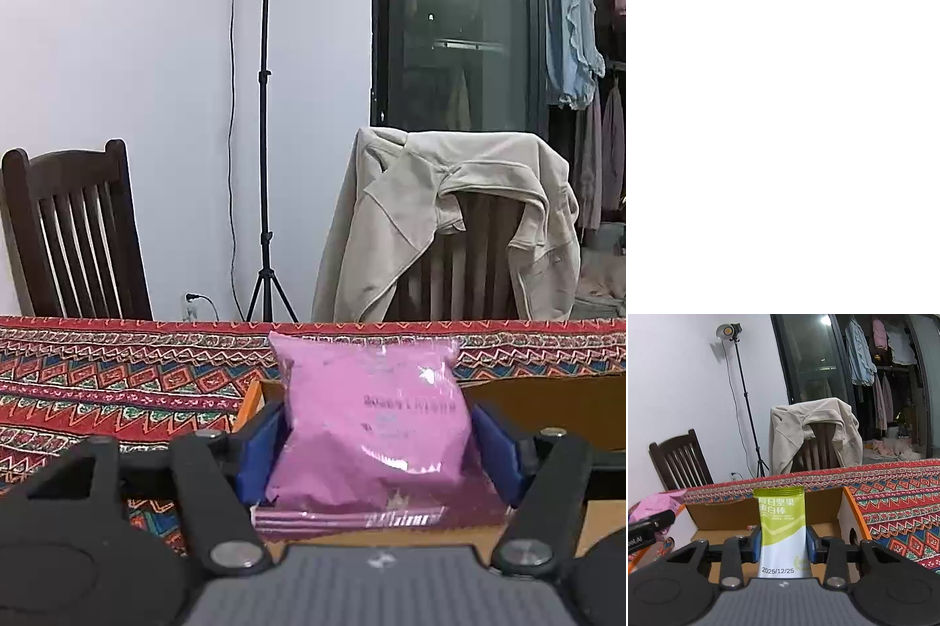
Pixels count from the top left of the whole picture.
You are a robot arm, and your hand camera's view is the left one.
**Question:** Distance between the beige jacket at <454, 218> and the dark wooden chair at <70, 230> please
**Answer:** 30.5 inches

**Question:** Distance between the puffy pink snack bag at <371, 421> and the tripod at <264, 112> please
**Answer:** 63.0 inches

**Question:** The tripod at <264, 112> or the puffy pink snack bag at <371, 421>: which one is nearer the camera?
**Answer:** the puffy pink snack bag

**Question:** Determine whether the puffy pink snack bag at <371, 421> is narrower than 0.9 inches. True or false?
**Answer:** false

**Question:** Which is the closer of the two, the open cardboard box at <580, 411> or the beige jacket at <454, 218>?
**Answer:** the open cardboard box

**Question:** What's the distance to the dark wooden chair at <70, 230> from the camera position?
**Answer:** 29.3 inches

